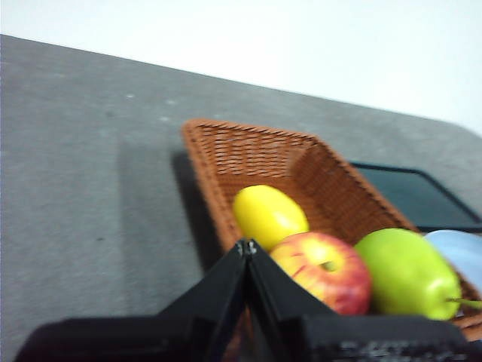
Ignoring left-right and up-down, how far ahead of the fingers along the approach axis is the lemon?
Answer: 5.8 inches
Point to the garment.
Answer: not in frame
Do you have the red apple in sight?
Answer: yes
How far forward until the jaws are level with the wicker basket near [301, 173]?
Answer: 12.6 inches
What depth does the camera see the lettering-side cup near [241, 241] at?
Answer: can't see any lettering-side cup
